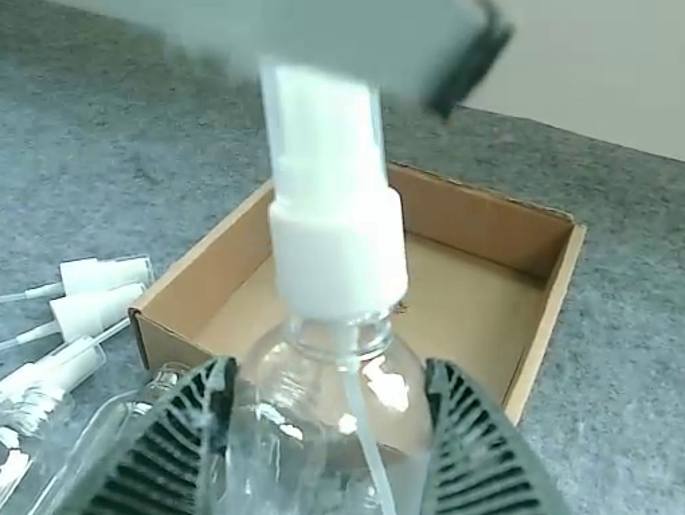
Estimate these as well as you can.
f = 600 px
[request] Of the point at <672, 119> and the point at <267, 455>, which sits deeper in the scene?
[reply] I think the point at <672, 119>.
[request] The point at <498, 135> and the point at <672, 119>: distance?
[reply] It's about 11.4 centimeters.
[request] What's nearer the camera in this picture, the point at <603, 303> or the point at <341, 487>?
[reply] The point at <341, 487> is closest.
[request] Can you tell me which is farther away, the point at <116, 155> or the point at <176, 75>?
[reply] The point at <176, 75>, it's more distant.
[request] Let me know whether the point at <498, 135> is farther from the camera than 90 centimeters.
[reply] No
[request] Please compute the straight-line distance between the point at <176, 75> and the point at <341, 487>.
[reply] It comes to 44.4 centimeters.
